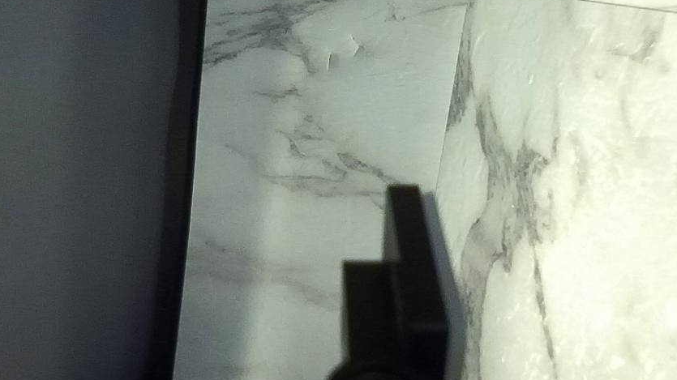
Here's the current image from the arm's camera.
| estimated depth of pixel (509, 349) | 19.8 inches. |
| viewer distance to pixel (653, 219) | 18.2 inches. |
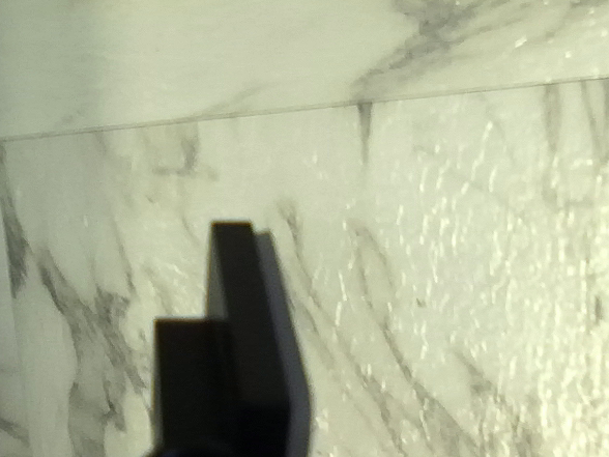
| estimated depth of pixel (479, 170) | 21.6 inches. |
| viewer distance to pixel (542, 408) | 22.1 inches. |
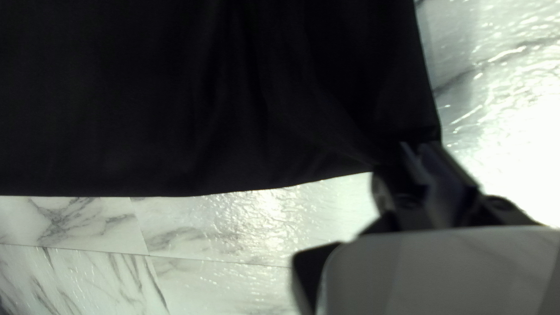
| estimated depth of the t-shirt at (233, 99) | 7.4 inches. |
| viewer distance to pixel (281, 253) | 9.3 inches. |
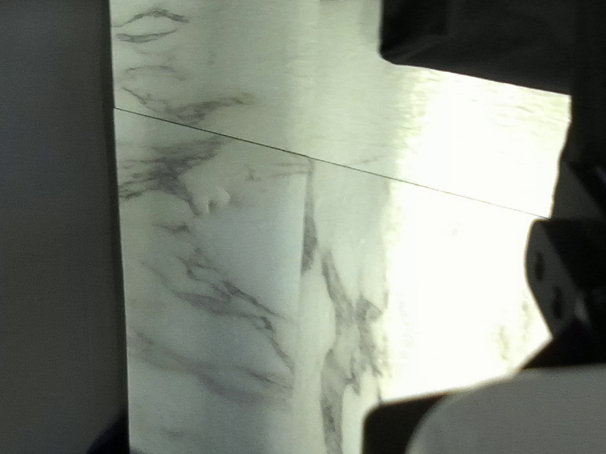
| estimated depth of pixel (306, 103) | 15.8 inches. |
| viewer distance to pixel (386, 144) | 15.1 inches. |
